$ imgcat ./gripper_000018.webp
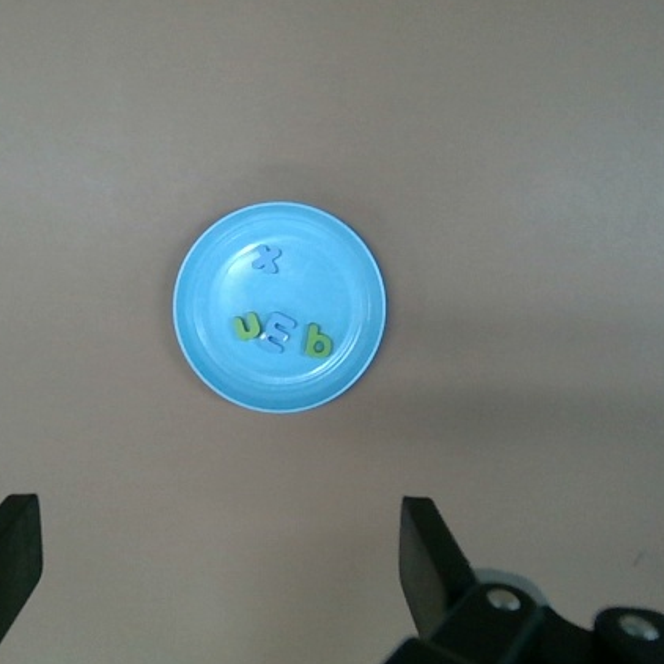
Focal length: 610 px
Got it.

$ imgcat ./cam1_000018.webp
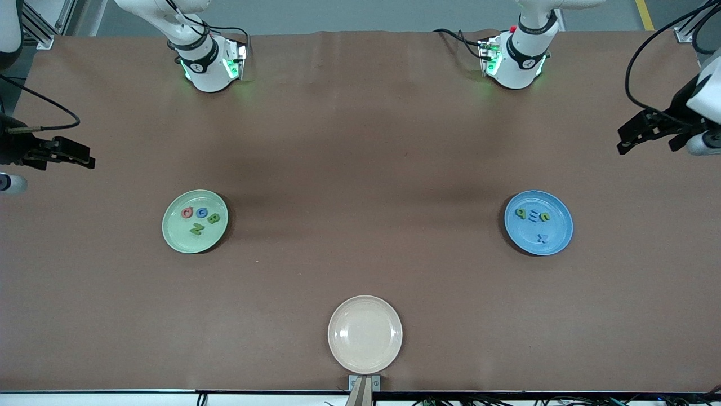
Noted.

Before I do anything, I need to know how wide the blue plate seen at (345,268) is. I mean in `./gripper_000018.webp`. Roughly 200 millimeters.
